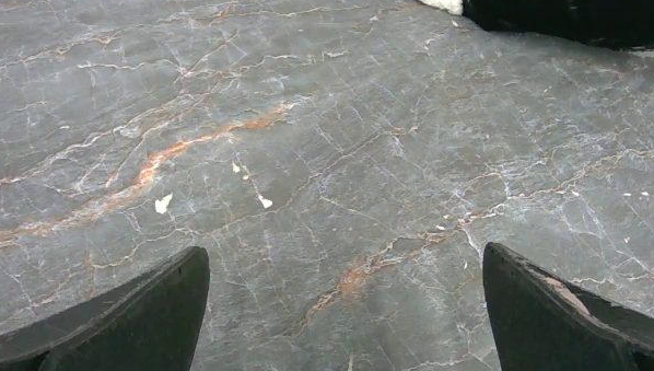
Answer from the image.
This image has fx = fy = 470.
Query: Point (x=237, y=332) is it farther from camera than point (x=178, y=27)?
Result: no
Query: What's the camera's distance to point (x=548, y=207), in centimeters? Round it. Just the number.
Result: 24
Query: How far is point (x=481, y=245) from where the picture was taken, in centimeters? Round it. Just the number.
Result: 22
Query: What distance is there between point (x=237, y=332) and point (x=293, y=363), in centimeters? Round it. Just the number.
Result: 3
Query: Estimate depth: point (x=290, y=338). Give it in centimeters. Round it. Just the number.
Result: 20
Query: Can you tell how far point (x=293, y=363) is from the camera, in centimeters? Round it. Just the number.
Result: 19
Query: How far into the scene is point (x=80, y=139), counting from the camera, in centimeters? Round it. Just the number.
Result: 24
Query: Give an estimate of the distance between point (x=80, y=139) and point (x=548, y=207). Give it in centimeters. Round it. Just the number.
Result: 24
